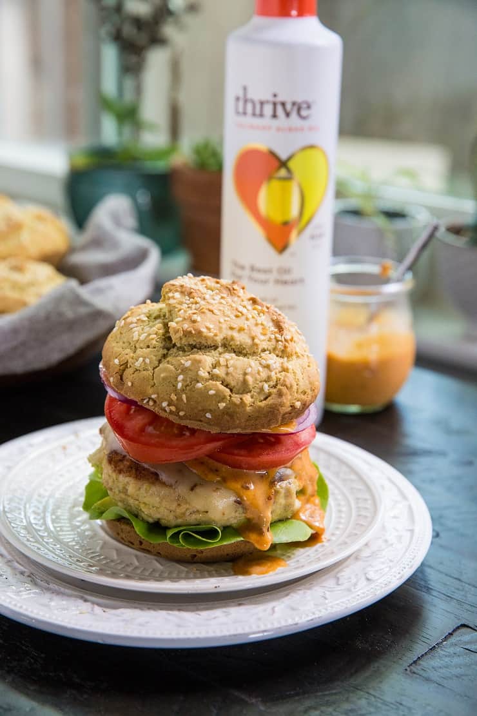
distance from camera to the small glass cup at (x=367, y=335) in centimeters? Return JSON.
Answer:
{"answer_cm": 82.7}
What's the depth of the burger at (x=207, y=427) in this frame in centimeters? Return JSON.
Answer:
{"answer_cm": 59.9}
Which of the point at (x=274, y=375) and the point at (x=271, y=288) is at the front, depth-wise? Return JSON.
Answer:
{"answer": "point at (x=274, y=375)"}
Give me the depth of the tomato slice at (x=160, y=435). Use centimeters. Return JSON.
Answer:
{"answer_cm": 60.9}
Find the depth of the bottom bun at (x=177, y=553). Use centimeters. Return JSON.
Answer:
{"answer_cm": 61.1}
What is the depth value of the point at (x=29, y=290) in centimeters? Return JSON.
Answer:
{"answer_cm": 82.8}
